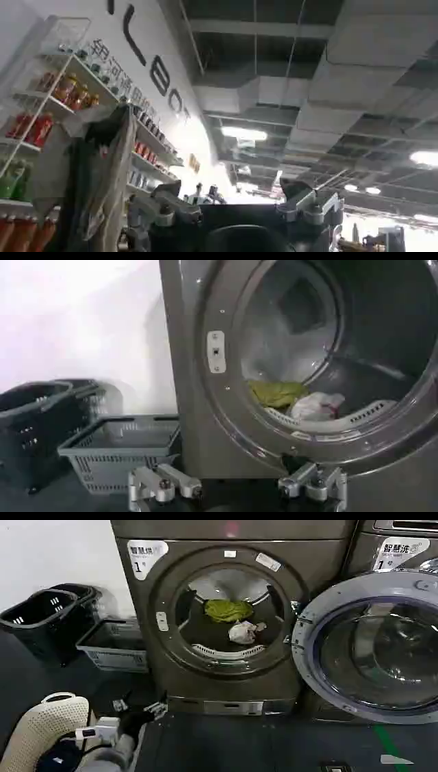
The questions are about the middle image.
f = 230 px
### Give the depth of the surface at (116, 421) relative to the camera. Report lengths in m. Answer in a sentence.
Relative to the camera, the surface at (116, 421) sits at a depth of 0.053 m.

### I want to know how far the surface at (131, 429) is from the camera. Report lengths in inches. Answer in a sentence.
The z-distance from the camera to the surface at (131, 429) is 2.1 in.

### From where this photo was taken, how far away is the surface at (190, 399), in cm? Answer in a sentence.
The surface at (190, 399) is at a depth of 2.6 cm.

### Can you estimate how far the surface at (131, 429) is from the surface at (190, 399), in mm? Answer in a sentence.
Measured in 3D, the distance from the surface at (190, 399) to the surface at (131, 429) is 33 mm.

